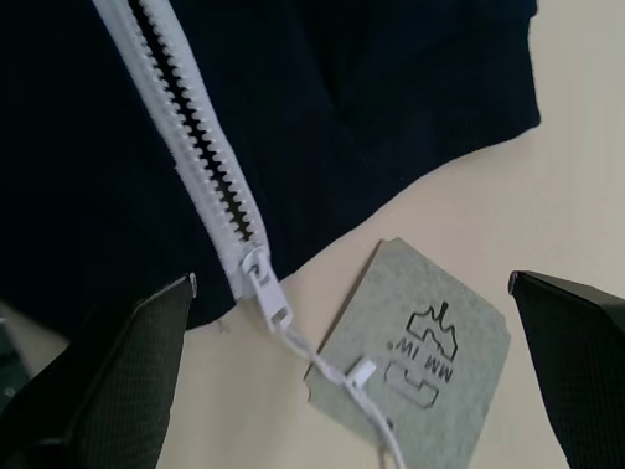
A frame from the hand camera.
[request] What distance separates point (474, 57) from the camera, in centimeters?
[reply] 18.7 cm.
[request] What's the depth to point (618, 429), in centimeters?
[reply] 6.6 cm.
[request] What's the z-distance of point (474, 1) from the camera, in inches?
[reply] 7.1 in.
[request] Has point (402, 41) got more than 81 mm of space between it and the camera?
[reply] Yes.
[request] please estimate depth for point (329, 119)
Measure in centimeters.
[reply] 16.3 cm.
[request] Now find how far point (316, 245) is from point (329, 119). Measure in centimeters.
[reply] 4.2 cm.
